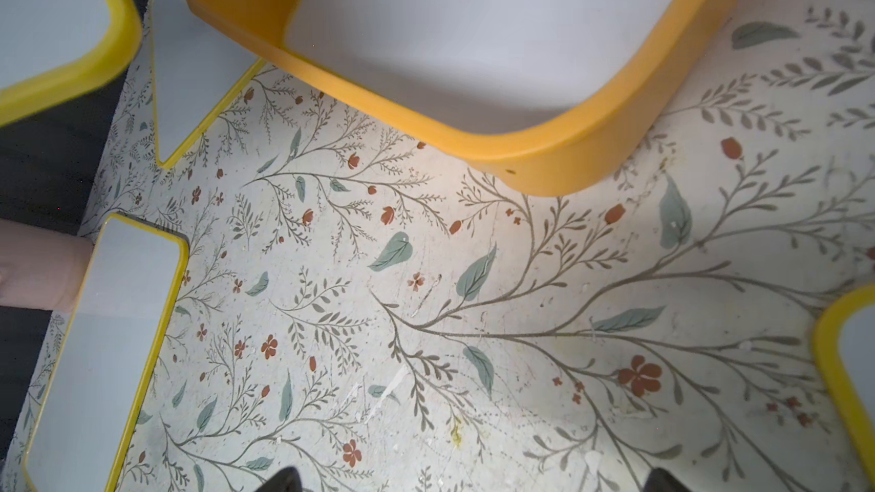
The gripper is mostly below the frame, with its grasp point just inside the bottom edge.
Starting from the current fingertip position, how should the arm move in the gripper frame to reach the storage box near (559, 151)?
right 24 mm, up 77 mm, forward 49 mm
